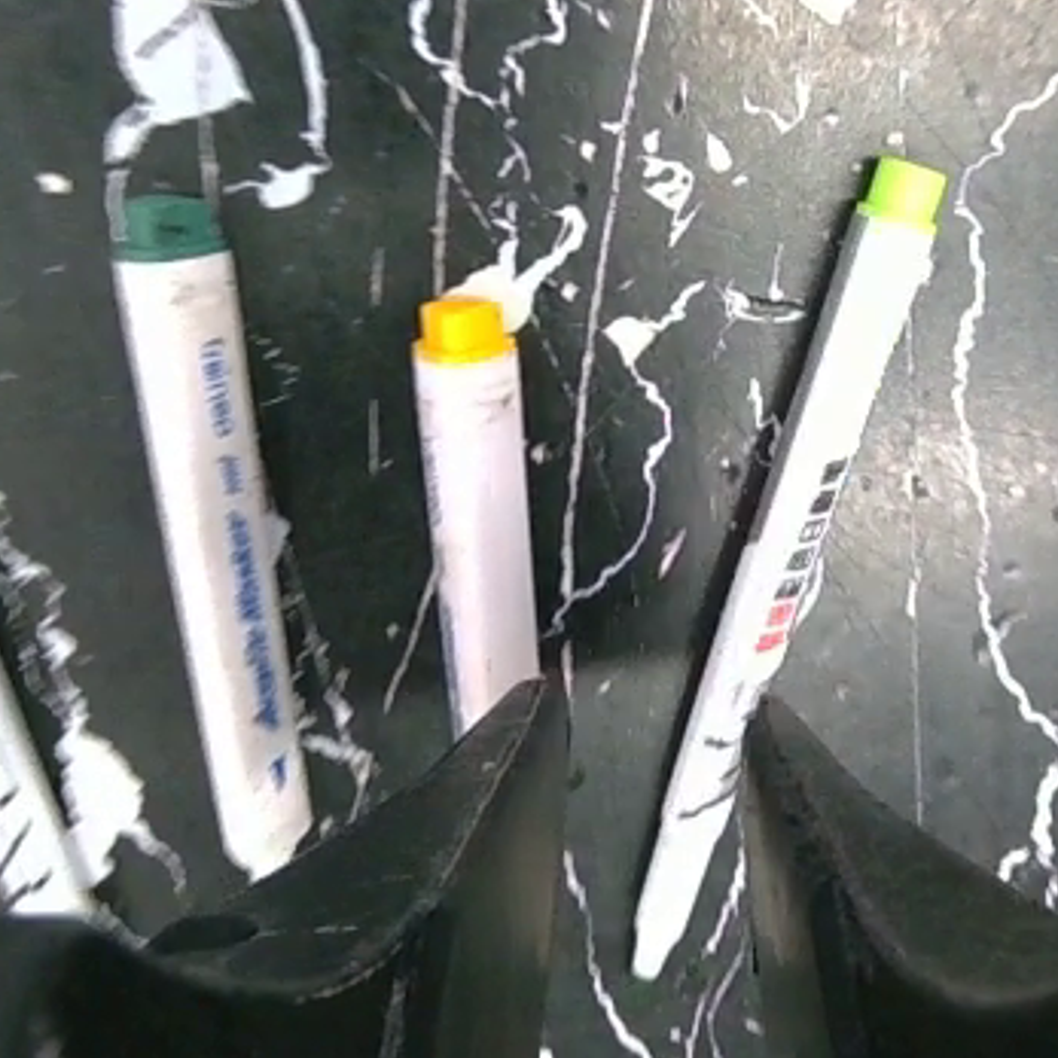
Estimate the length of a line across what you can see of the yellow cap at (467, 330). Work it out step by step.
Physical size: about 1.0 cm
Edge pixels: (422, 330), (504, 330)
Size in the image = 504 - 422 = 82 px
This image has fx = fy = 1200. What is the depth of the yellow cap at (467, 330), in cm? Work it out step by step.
Distance from the camera = focal length * physical size / size in the image = 1200 * 1.0 / 82 = 14.6 cm
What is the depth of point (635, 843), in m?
0.190
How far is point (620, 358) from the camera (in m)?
0.162
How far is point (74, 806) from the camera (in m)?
0.180
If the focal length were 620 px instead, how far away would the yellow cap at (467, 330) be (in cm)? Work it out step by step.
Distance from the camera = focal length * physical size / size in the image = 620 * 1.0 / 82 = 7.6 cm
